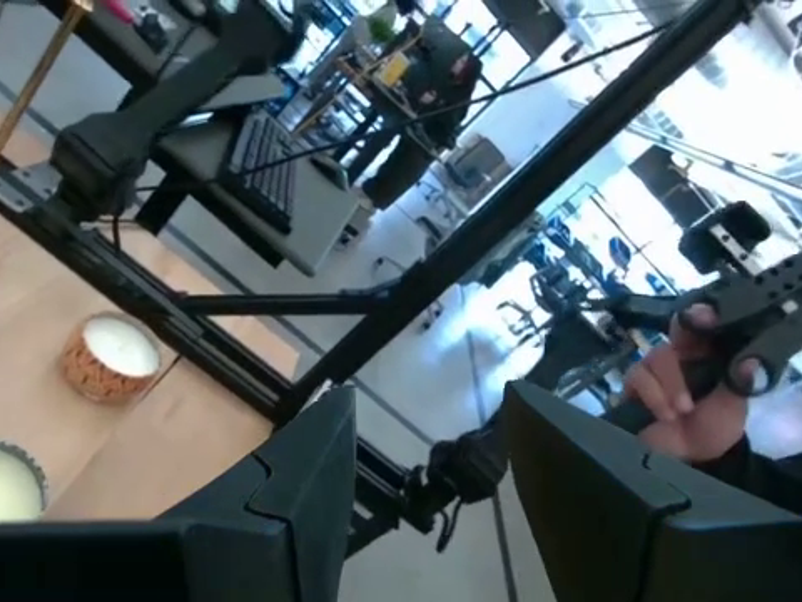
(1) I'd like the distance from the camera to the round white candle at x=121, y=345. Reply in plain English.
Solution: The camera sees the round white candle at x=121, y=345 at a depth of 376 mm.
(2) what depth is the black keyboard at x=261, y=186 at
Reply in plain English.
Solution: Measured from the camera, the black keyboard at x=261, y=186 is 960 mm away.
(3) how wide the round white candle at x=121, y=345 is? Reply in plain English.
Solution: The breadth of the round white candle at x=121, y=345 is about 56 mm.
